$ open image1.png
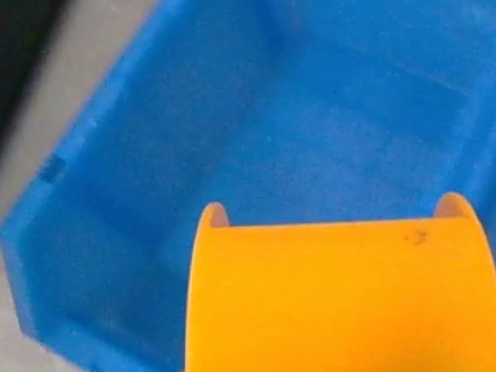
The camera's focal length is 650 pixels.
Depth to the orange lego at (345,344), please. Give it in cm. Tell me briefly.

Estimated at 6.6 cm.

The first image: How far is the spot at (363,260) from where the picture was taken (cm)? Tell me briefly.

7.2 cm.

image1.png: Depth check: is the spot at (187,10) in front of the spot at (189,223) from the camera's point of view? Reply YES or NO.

YES

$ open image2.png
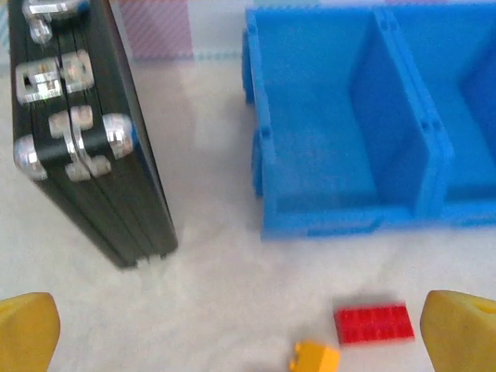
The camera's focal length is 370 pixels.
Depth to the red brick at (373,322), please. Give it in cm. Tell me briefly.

The red brick at (373,322) sits about 33.3 cm away.

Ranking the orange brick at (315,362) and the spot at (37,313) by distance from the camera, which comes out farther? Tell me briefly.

Probably the orange brick at (315,362).

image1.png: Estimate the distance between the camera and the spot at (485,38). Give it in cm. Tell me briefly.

I'd estimate 30.0 cm.

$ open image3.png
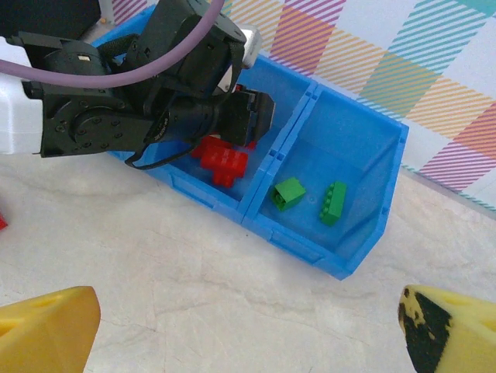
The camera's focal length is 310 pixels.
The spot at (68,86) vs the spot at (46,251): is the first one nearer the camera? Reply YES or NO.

YES

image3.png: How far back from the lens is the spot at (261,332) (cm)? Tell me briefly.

It's 37.3 cm away.

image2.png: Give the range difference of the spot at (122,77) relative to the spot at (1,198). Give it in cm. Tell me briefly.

Around -17.0 cm, I think.

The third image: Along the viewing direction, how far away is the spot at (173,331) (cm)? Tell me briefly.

The camera is 35.5 cm from the spot at (173,331).

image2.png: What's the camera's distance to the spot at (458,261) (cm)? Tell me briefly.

Maybe 38.3 cm.

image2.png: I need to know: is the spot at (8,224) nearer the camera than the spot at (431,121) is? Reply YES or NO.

NO

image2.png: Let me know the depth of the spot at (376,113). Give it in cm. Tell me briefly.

Around 40.6 cm.

